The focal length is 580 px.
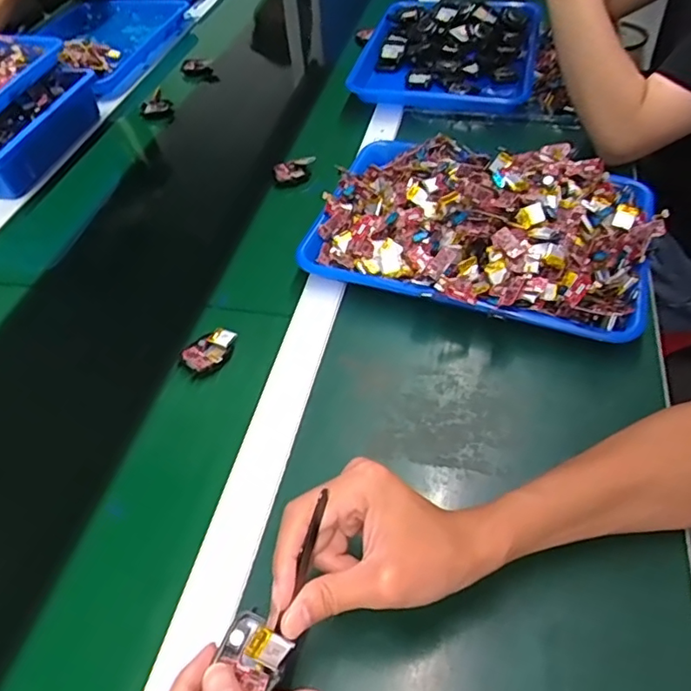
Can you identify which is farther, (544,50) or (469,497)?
(544,50)

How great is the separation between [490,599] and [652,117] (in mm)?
563

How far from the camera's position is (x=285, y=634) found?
0.308 metres

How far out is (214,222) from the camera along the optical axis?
1694 millimetres

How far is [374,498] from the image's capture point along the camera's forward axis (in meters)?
0.327

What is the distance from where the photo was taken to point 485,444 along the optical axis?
18.17 inches

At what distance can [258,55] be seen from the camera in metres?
1.868

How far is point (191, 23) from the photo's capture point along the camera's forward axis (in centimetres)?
108.0

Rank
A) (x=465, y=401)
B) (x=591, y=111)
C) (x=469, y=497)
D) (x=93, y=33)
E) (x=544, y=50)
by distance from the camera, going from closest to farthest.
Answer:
(x=469, y=497), (x=465, y=401), (x=591, y=111), (x=544, y=50), (x=93, y=33)

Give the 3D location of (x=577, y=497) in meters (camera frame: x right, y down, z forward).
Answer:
(0.146, 0.096, 0.363)

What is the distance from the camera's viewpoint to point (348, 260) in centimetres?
57.6

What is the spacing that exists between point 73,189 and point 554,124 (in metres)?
0.687

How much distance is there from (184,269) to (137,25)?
2.657 ft

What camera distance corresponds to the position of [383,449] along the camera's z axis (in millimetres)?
463

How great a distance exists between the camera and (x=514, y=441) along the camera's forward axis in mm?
464

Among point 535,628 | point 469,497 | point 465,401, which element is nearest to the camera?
point 535,628

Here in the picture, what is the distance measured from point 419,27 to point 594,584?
808 millimetres

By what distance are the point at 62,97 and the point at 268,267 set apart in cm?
35.7

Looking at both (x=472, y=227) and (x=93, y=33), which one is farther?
(x=93, y=33)

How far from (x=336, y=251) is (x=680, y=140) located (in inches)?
16.65

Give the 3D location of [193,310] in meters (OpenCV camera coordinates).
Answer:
(-0.491, -0.114, 1.861)

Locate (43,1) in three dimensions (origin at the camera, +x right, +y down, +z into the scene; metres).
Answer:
(-0.684, -0.778, 1.301)
